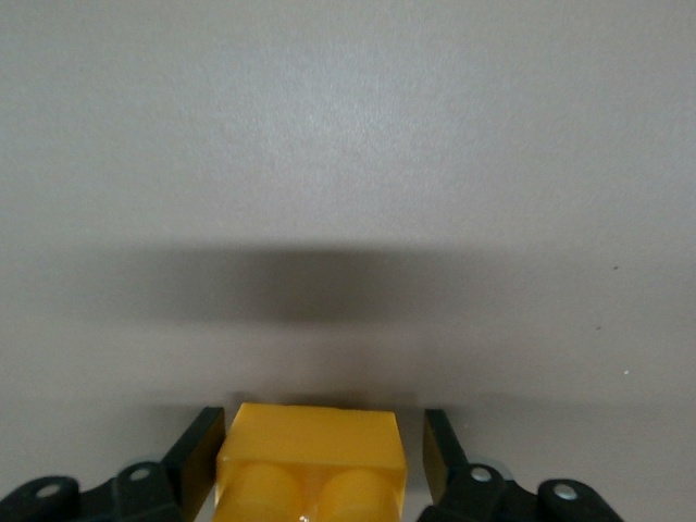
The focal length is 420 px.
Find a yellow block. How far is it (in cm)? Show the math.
Location: (294, 462)
Edges: (218, 462), (405, 462)
Apparent size = 405 − 218 = 187 px
Actual size ≈ 6.0 cm
Distance from the camera = focal length × actual size / apparent size = 420 × 6.0 / 187 = 13.5 cm
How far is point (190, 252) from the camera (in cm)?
16.1
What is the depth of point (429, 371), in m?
0.172
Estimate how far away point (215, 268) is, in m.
0.162
